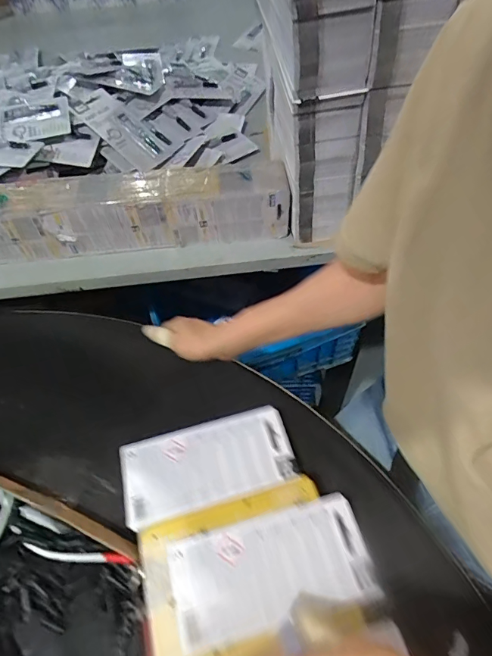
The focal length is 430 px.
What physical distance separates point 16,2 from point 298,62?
3.702 ft

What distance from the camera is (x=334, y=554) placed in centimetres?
35.2

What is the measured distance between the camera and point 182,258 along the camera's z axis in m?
0.621

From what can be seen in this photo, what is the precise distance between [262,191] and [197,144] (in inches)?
9.67

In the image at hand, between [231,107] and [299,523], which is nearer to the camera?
[299,523]

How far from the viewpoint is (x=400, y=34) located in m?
0.416

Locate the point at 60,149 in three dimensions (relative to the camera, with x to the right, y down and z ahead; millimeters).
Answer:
(-300, -289, 690)

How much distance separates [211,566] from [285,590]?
62 millimetres

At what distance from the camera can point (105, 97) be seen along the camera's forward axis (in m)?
0.714

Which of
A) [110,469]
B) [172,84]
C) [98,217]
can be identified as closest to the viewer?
[110,469]

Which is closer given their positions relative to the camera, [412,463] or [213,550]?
[213,550]

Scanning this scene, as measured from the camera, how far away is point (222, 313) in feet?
3.003

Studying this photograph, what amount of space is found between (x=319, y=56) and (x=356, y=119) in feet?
0.277

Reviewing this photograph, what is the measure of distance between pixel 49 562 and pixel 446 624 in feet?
1.167

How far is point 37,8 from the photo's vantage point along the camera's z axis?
1.177 meters

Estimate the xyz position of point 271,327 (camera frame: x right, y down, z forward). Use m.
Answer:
(0.028, 0.000, 0.475)

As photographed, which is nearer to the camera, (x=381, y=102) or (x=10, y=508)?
(x=10, y=508)

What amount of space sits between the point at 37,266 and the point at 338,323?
17.32 inches

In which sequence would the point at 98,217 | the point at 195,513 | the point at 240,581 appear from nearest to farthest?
the point at 240,581 → the point at 195,513 → the point at 98,217

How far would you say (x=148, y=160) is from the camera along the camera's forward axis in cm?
69.0

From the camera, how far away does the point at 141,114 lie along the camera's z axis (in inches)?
28.90

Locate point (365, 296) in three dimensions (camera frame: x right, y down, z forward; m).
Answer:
(0.124, -0.033, 0.441)

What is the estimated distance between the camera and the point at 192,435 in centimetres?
43.4
